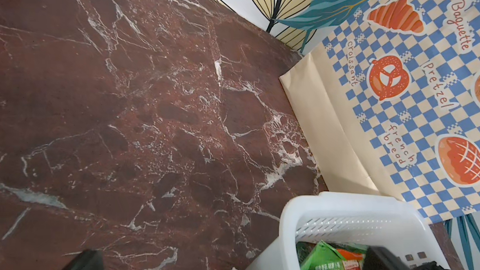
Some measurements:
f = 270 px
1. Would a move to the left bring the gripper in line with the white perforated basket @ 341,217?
no
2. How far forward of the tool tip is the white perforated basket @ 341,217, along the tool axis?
The white perforated basket @ 341,217: 12.0 cm.
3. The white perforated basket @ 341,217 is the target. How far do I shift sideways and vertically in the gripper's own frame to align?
It's 10.0 cm right and 11.5 cm down.
